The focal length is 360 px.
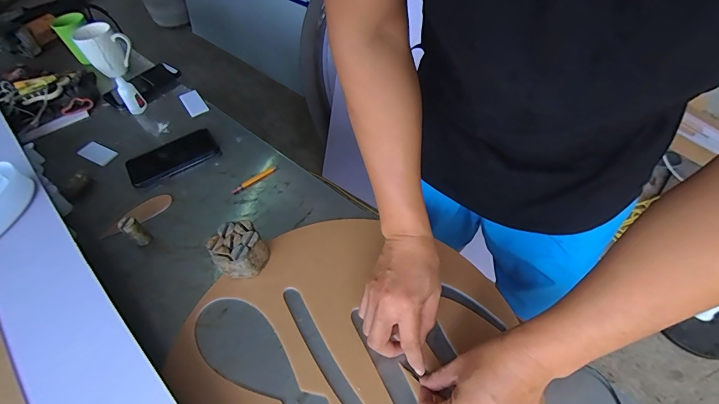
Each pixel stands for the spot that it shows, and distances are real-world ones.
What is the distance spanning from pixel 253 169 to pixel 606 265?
0.545 m

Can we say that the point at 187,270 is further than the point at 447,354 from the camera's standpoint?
Yes

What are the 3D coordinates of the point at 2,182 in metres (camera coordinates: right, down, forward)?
(-0.540, -0.029, 0.549)

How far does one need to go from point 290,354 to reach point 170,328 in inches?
6.94

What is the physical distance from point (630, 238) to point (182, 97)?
2.738 feet

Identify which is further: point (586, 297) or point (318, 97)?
point (318, 97)

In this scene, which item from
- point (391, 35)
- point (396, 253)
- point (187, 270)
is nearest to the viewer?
point (391, 35)

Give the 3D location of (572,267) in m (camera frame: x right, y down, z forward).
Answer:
(0.326, 0.101, 0.555)

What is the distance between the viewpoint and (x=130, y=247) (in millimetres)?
588

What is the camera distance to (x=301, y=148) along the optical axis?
166.5cm

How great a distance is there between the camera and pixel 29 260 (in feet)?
1.745

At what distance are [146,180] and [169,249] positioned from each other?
16.1 centimetres

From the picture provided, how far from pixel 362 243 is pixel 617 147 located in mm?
349

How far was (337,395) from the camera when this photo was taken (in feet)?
1.395

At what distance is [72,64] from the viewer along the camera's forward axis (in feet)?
3.589

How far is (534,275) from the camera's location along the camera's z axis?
1.961ft

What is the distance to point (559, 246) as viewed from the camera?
54.8 centimetres

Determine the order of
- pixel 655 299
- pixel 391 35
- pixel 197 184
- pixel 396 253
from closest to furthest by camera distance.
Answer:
1. pixel 655 299
2. pixel 391 35
3. pixel 396 253
4. pixel 197 184

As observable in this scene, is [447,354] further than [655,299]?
Yes

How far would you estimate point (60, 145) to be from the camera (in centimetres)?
74.2

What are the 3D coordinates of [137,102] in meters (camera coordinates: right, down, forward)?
(-0.479, -0.216, 0.783)

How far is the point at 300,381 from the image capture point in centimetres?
43.8

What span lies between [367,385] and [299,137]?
162.6 cm
